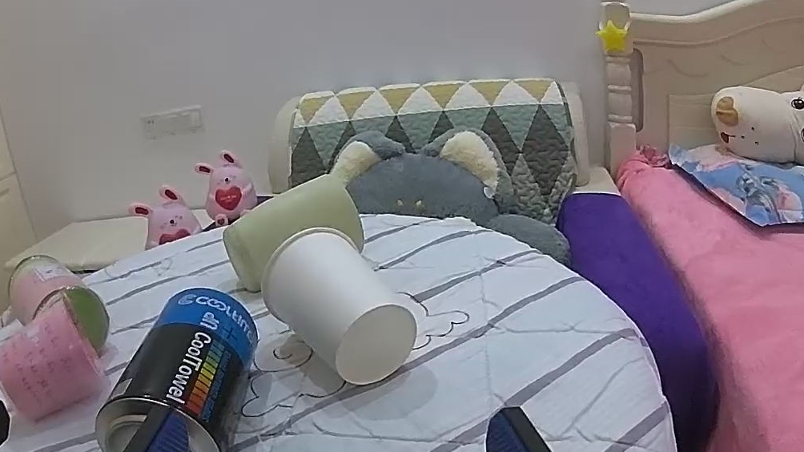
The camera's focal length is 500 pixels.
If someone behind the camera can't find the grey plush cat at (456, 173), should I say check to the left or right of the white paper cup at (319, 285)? right
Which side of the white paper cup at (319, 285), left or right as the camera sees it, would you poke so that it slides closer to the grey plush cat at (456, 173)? left
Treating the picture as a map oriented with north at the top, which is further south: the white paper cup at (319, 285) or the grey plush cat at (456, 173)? the white paper cup
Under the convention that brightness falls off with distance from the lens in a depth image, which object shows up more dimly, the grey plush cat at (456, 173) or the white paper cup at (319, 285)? the grey plush cat
